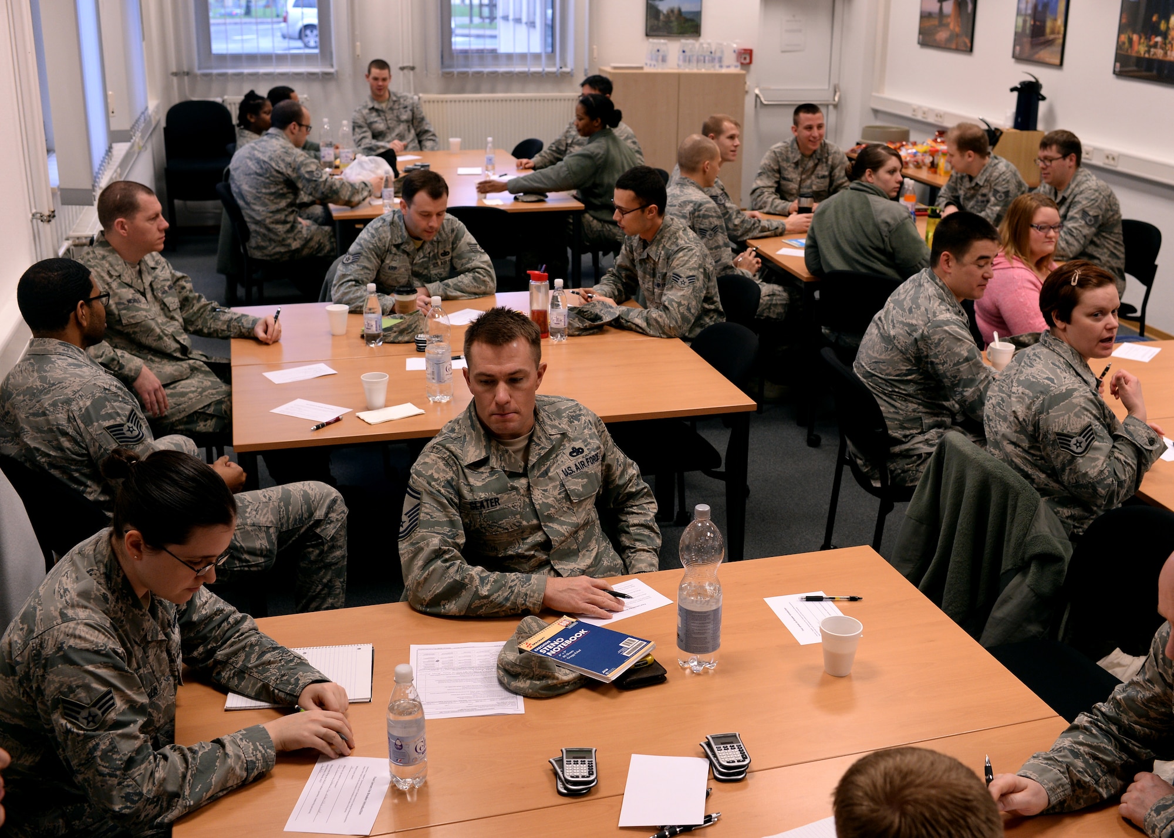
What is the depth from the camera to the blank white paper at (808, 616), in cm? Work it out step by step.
Edges: (779, 596), (818, 642)
Real span across the view: about 14.1 cm
Span in the image = sqrt((818 - 779)^2 + (642 - 596)^2) = 60 px
Focal length: about 1020 px
Depth = focal length * real span / span in the image = 1020 * 14.1 / 60 = 239.7 cm
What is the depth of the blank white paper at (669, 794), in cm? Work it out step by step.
Edges: (624, 790), (706, 790)
Real span across the view: about 14.5 cm
Span in the image = 706 - 624 = 82 px
Depth = focal length * real span / span in the image = 1020 * 14.5 / 82 = 180.4 cm
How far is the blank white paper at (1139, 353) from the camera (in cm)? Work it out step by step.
Edges: (1111, 355), (1161, 348)
Real span across the view: about 20.9 cm
Span in the image = sqrt((1161 - 1111)^2 + (355 - 348)^2) = 50 px
Depth = focal length * real span / span in the image = 1020 * 20.9 / 50 = 426.4 cm
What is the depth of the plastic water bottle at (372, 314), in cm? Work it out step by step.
Edges: (371, 282), (374, 346)
Real span across the view: about 27.0 cm
Span in the image = sqrt((374 - 371)^2 + (346 - 282)^2) = 64 px
Depth = focal length * real span / span in the image = 1020 * 27.0 / 64 = 430.3 cm
